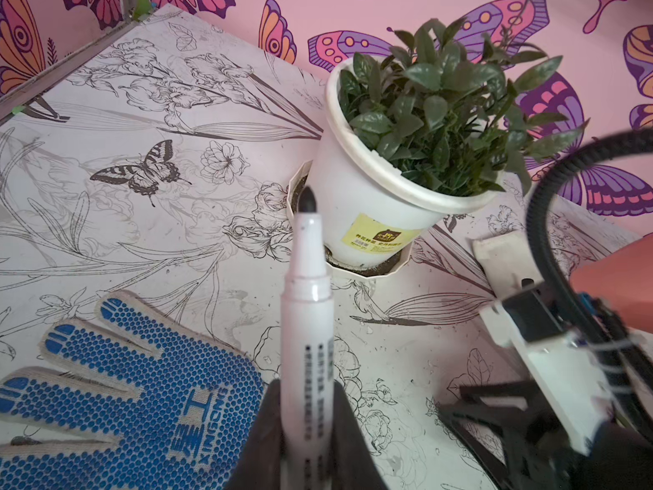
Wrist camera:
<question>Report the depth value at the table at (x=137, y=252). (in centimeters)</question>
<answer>25 centimeters.</answer>
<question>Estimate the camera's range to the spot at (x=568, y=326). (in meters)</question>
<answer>0.20 meters.</answer>
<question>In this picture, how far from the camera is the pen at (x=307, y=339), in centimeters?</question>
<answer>6 centimeters.</answer>
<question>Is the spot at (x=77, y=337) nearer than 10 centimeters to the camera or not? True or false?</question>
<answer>False.</answer>
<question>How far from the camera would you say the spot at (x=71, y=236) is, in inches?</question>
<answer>9 inches.</answer>
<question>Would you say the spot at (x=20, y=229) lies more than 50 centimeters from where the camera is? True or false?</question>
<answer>False.</answer>
